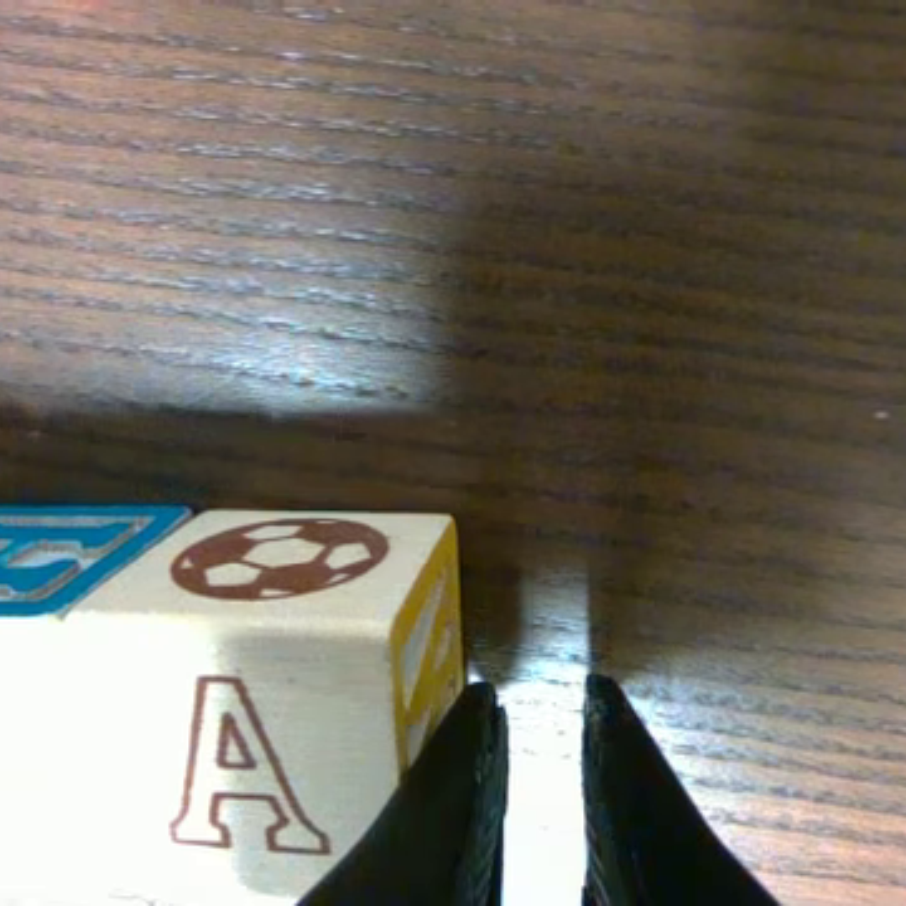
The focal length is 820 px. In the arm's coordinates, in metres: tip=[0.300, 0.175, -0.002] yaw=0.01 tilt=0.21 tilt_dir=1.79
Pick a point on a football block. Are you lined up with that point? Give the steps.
Football block: at (104, 700)
Where the gripper would land: (525, 706)
Offset right in the picture ≈ -0.037 m
Offset up in the picture ≈ 0.017 m
Picture right, in the arm's axes = (cos(yaw), sin(yaw)) = (cos(0.01), sin(0.01)) = (1.000, 0.010)
Picture up, in the arm's axes = (-sin(yaw), cos(yaw)) = (-0.010, 1.000)
Move = offset right × picture right + offset up × picture up = -0.037 × (1.000, 0.010) + 0.017 × (-0.010, 1.000) = (-0.037, 0.017) m
New position = tip + move = (0.300, 0.175) + (-0.037, 0.017) = (0.263, 0.192) m
Distance to move = √((-0.037)² + 0.017²) = 0.041 m
Lined up (within 0.02 m)? 0.041 ≥ 0.02, so no
